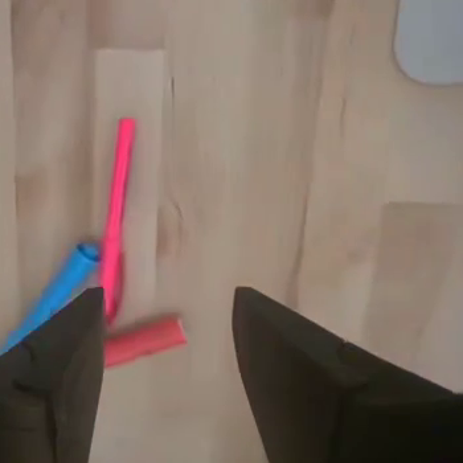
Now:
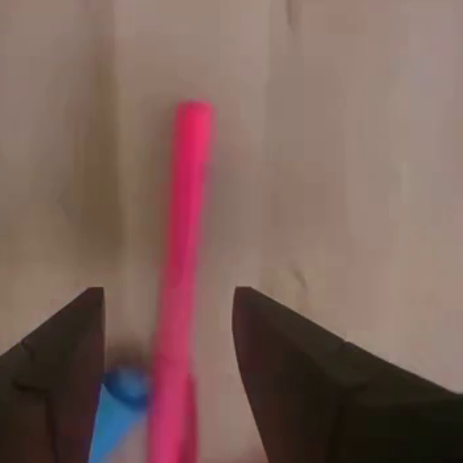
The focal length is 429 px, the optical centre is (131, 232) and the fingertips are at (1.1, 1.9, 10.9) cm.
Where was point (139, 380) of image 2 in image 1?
[95, 249]
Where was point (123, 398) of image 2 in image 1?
[85, 254]
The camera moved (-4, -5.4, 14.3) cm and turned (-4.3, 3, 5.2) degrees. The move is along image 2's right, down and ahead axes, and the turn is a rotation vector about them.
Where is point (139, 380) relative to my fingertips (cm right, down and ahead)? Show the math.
Match in image 1: (95, 249)
Lens distortion: small
Corrected for the turn = (95, 249) rotated by (4.3, -3, -5.2) degrees = (73, 221)
Disparity in y = 221 - 380 = -159 px
Pixels from centre = 221 - 232 = -11 px
Depth = (focal length * move down - pixels from centre * move ahead) / disparity = (429 * (-5.4) - (-11) * 14.3) / (-159) = (-2316.6 - (-157.3)) / (-159) = -2159.3 / (-159) = 13.6 cm
Right of the camera = (x - centre x) * depth / focal length = (139 - 131) * 13.6 / 429 = 0.3 cm
Down from the camera = (y - centre y) * depth / focal length = (380 - 232) * 13.6 / 429 = 4.7 cm
Offset = (right, down, depth) - fingertips = (0.3, 4.7, 13.6) - (1.1, 1.9, 10.9) = (-0.8, 2.8, 2.7) cm
Between the fingers? no
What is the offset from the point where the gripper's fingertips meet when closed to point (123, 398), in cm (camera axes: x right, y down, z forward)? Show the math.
Match in image 1: (85, 254)
Lens distortion: small
Corrected for the turn = (85, 254) rotated by (4.3, -3, -5.2) degrees = (63, 227)
Disparity in y = 227 - 398 = -171 px
Pixels from centre = 227 - 232 = -5 px
Depth = (focal length * move down - pixels from centre * move ahead) / disparity = (429 * (-5.4) - (-5) * 14.3) / (-171) = (-2316.6 - (-71.5)) / (-171) = -2245.1 / (-171) = 13.1 cm
Right of the camera = (x - centre x) * depth / focal length = (123 - 131) * 13.1 / 429 = -0.2 cm
Down from the camera = (y - centre y) * depth / focal length = (398 - 232) * 13.1 / 429 = 5.1 cm
Offset = (right, down, depth) - fingertips = (-0.2, 5.1, 13.1) - (1.1, 1.9, 10.9) = (-1.3, 3.2, 2.2) cm
Between the fingers? no
